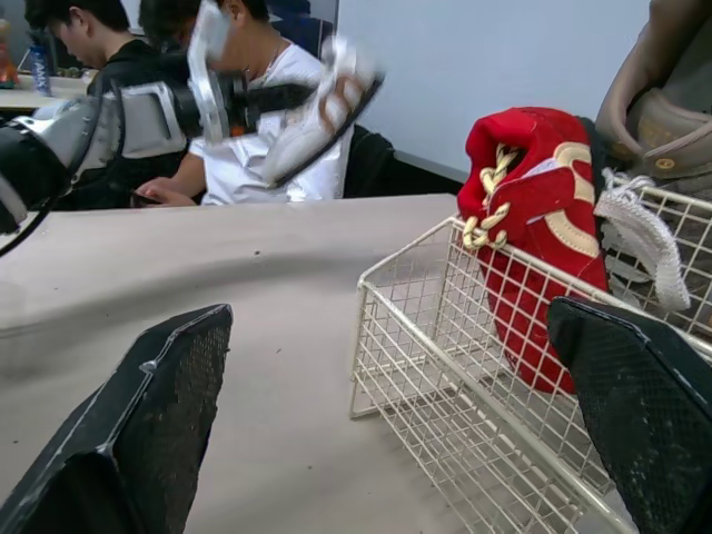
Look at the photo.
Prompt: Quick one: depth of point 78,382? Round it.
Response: 30 centimeters.

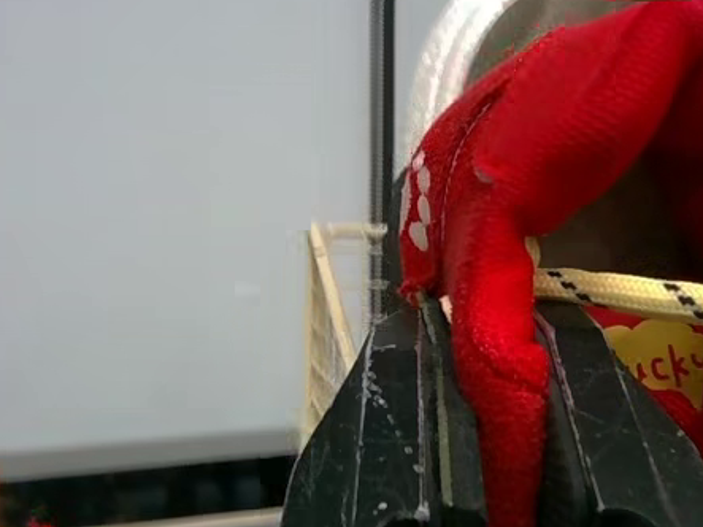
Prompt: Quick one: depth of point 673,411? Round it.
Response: 8 centimeters.

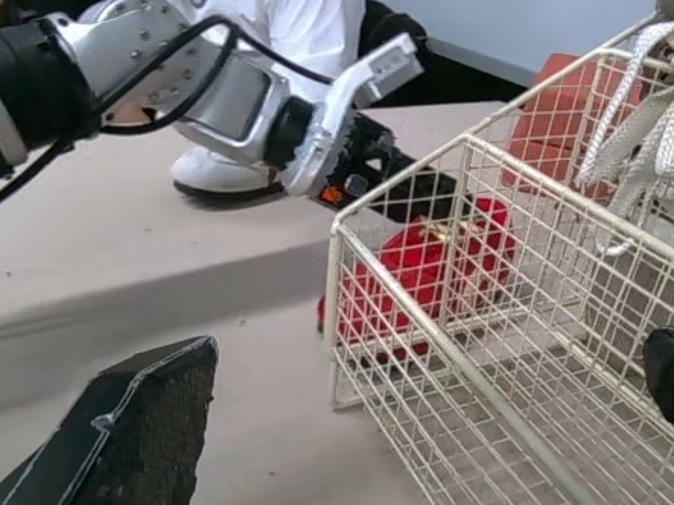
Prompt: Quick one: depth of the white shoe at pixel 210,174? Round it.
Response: 50 centimeters.

